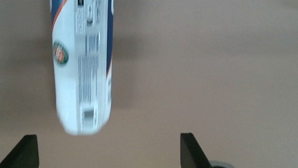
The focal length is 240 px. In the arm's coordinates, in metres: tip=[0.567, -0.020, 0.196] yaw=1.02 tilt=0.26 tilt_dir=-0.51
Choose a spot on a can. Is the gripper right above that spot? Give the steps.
Can: pixel (82, 51)
Where the gripper would land: (114, 42)
Gap right in the picture ≈ -0.032 m
Gap up in the picture ≈ 0.016 m (measured in the arm's xy plane; from this camera angle, the point appears below the landing spot)
Picture right, in the arm's axes = (cos(yaw), sin(yaw)) = (cos(1.02), sin(1.02)) = (0.523, 0.852)
Picture up, in the arm's axes = (-sin(yaw), cos(yaw)) = (-0.852, 0.523)
Move = gap right × picture right + gap up × picture up = -0.032 × (0.523, 0.852) + 0.016 × (-0.852, 0.523) = (-0.030, -0.019) m
Goal = tip + move = (0.567, -0.020) + (-0.030, -0.019) = (0.537, -0.039) m
Distance to move = √((-0.030)² + (-0.019)²) = 0.036 m
Lined up (within 0.02 m)? 0.036 ≥ 0.02, so no
